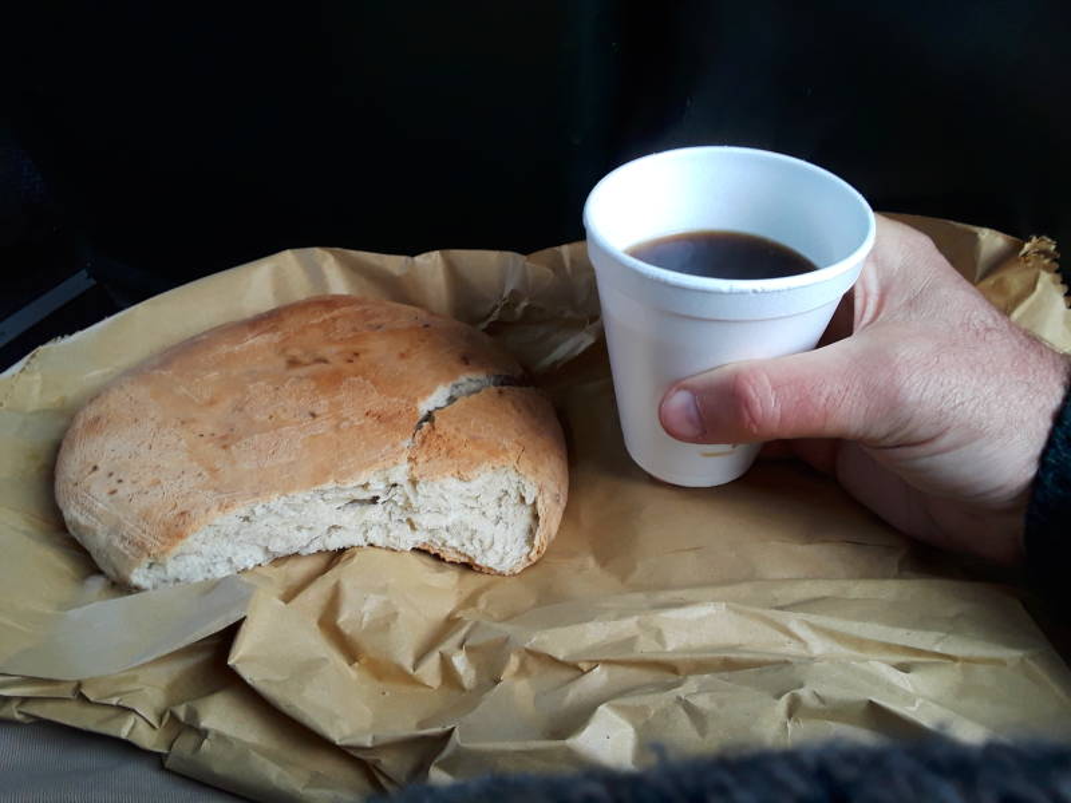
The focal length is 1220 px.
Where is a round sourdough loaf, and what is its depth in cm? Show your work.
Pixel: (313, 449)
Edge pixels: (56, 465), (558, 428)
Size in the image = sqrt((558 - 56)^2 + (465 - 428)^2) = 503 px
Real size: about 14.9 cm
Depth = focal length * real size / size in the image = 1220 * 14.9 / 503 = 36.1 cm
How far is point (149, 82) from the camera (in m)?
0.447
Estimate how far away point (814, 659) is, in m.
0.314
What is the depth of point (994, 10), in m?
0.380
